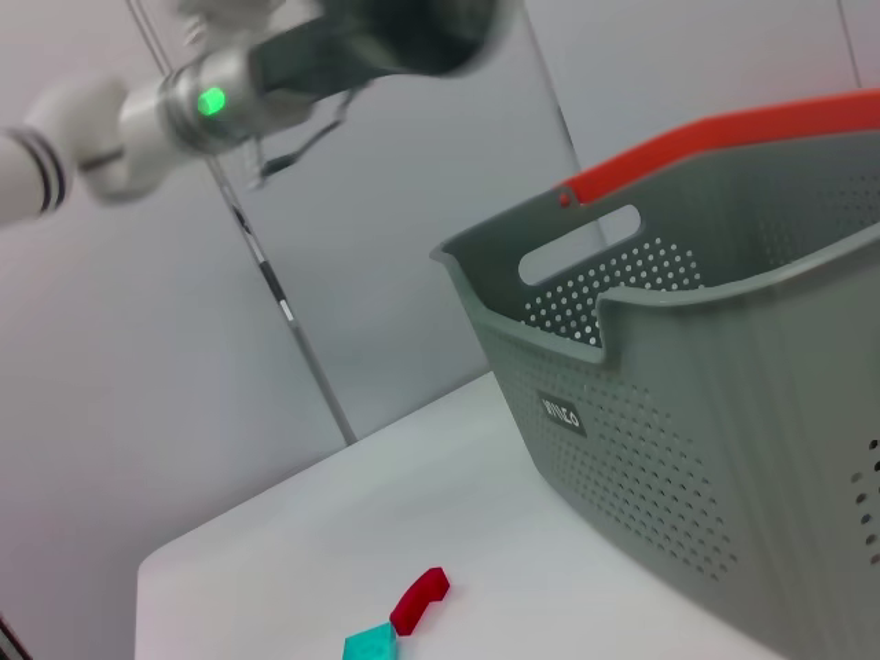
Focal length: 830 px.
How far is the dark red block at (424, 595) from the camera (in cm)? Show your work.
Physical span: about 5.2 cm
Opposite edges: (394, 628), (444, 574)
Span in the image = sqrt((444 - 394)^2 + (628 - 574)^2) = 74 px
Depth = focal length * physical span / span in the image = 830 * 5.2 / 74 = 58.3 cm
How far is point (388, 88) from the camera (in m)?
0.857
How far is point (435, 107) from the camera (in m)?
0.876
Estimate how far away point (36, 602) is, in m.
0.859
